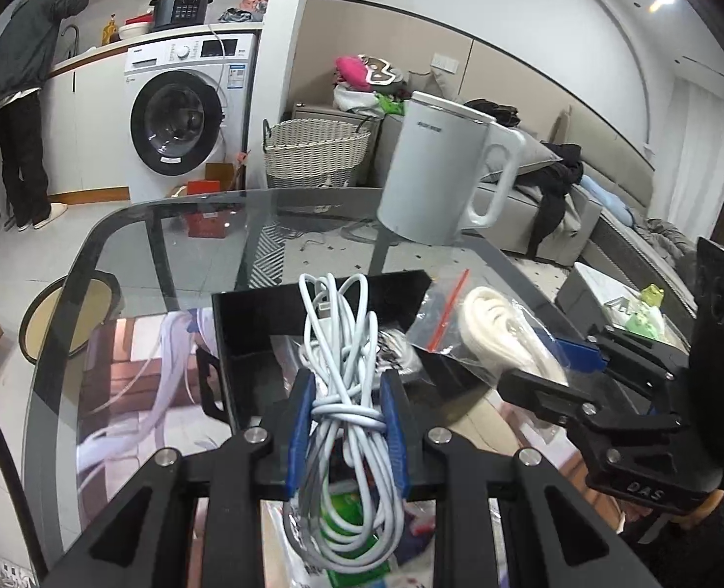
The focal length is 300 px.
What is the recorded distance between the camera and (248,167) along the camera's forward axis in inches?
48.85

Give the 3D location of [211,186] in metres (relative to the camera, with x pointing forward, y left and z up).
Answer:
(1.041, 0.593, 0.431)

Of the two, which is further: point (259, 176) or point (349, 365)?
point (259, 176)

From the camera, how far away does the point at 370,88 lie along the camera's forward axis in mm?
1254

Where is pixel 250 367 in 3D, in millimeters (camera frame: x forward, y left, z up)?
(229, 91, -60)

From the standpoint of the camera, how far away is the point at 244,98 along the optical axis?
1006 mm

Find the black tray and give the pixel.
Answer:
(253, 327)

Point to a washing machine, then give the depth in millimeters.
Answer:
[189, 116], 1000 millimeters

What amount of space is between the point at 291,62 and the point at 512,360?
1694 millimetres

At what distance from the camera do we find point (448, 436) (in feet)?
0.251

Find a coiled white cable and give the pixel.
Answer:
(346, 366)

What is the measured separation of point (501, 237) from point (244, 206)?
1.341 metres

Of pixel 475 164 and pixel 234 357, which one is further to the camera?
pixel 475 164

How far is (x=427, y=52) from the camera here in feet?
4.494

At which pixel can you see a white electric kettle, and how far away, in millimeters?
(442, 170), 394 millimeters

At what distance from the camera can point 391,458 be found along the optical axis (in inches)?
3.43

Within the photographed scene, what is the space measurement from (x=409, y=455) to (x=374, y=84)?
1.601 meters

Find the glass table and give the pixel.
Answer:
(179, 229)

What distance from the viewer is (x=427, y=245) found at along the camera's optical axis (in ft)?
1.539

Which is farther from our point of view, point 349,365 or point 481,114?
point 481,114

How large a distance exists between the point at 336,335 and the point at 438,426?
57 mm

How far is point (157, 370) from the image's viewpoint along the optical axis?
205mm

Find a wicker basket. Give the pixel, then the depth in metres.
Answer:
[314,150], 0.993 metres
